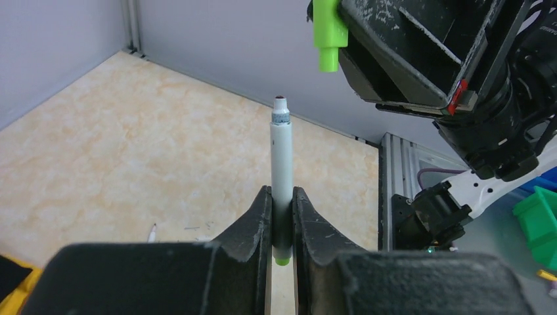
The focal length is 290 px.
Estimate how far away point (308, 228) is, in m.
0.09
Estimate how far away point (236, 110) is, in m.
0.68
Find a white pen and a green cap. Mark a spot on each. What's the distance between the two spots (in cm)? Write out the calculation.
White pen: pixel (281, 126), depth ≈ 11.1 cm
Green cap: pixel (330, 27), depth ≈ 12.1 cm
Gap across the image ≈ 4.8 cm
Depth gap = 12.1 − 11.1 = 1.0 cm
Distance = √(gap across the image² + depth gap²) = √(4.8² + 1.0²) = 4.9 cm
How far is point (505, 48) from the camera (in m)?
0.16
